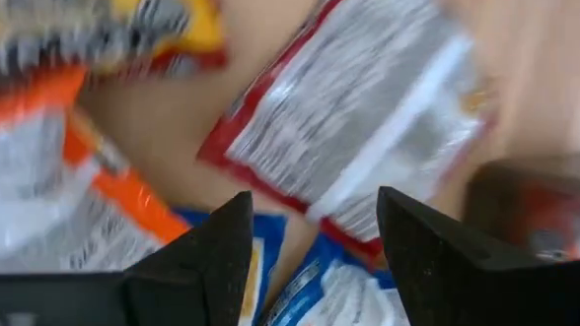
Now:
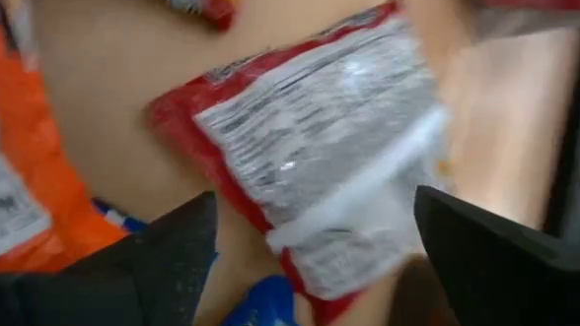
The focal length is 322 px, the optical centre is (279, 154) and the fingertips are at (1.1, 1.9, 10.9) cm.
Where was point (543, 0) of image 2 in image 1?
out of view
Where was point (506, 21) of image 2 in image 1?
out of view
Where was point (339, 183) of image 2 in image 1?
[345, 168]
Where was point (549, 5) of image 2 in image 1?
out of view
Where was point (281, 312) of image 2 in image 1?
[336, 256]
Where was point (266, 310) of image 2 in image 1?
[324, 258]
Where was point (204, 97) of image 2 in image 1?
[227, 133]
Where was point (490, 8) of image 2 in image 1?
out of view
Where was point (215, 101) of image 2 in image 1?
[236, 133]
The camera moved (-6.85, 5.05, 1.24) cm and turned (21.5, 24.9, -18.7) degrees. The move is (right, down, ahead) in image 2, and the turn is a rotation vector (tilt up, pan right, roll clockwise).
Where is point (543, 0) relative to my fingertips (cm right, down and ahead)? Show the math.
Match in image 1: out of view, so can't triangulate
Estimated depth ≈ 20.5 cm
Right of the camera ≈ 17.0 cm
Down from the camera ≈ -9.9 cm
From the fingertips = (right, down, depth) - fingertips = (17.0, -9.9, 20.5) - (1.1, 1.9, 10.9) = (15.9, -11.8, 9.6) cm
Between the fingers? no
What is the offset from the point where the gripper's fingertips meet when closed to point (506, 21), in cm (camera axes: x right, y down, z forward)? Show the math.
Match in image 1: out of view, so can't triangulate
Estimated depth ≈ 22.8 cm
Right of the camera ≈ 16.3 cm
Down from the camera ≈ -9.6 cm
From the fingertips = (right, down, depth) - fingertips = (16.3, -9.6, 22.8) - (1.1, 1.9, 10.9) = (15.2, -11.5, 11.9) cm
Between the fingers? no
